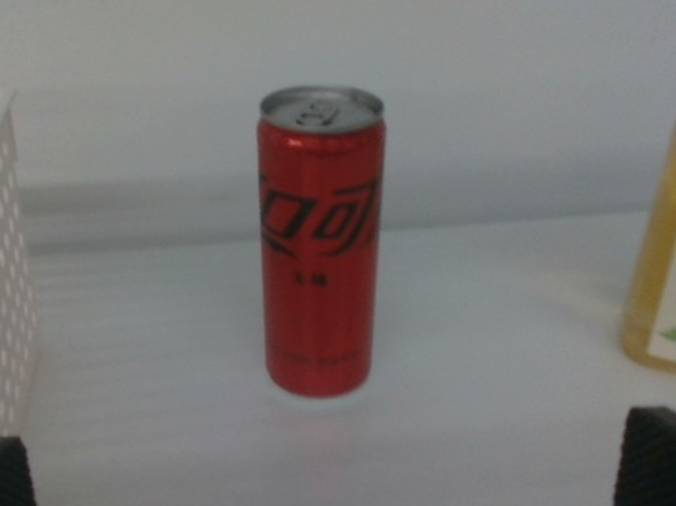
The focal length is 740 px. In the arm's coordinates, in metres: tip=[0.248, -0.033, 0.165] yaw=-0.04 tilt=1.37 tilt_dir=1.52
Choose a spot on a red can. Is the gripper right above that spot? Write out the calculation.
Red can: pixel (323, 242)
Where the gripper would land: below the picture
Error right in the picture ≈ 0.011 m
Error up in the picture ≈ 0.200 m
Picture right, in the arm's axes = (cos(yaw), sin(yaw)) = (cos(-0.04), sin(-0.04)) = (0.999, -0.040)
Picture up, in the arm's axes = (-sin(yaw), cos(yaw)) = (0.040, 0.999)
Move = error right * picture right + error up * picture up = 0.011 * (0.999, -0.040) + 0.200 * (0.040, 0.999) = (0.019, 0.199) m
New position = tip + move = (0.248, -0.033) + (0.019, 0.199) = (0.267, 0.166) m
Distance to move = sqrt(0.019^2 + 0.199^2) = 0.200 m
Lined up (within 0.02 m)? 0.200 >= 0.02, so no
